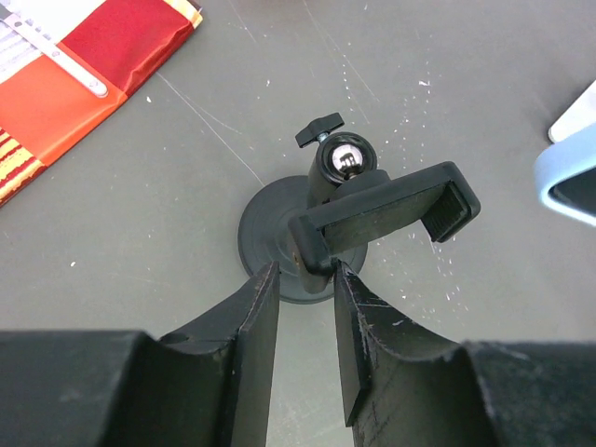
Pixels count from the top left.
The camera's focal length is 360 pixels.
Need depth of pixel x=321, y=355 from the camera. (in centimeters) Digits only.
30.2

Of the two, pixel x=552, y=222 and pixel x=576, y=178, which is closest to the camera?
pixel x=576, y=178

I'm trying to figure out how much farther back pixel x=512, y=159 is than pixel x=245, y=329. Any idea, in centimeters? Digits only.
28.9

Camera distance of pixel x=516, y=105, in centimeters? Digits only.
38.5

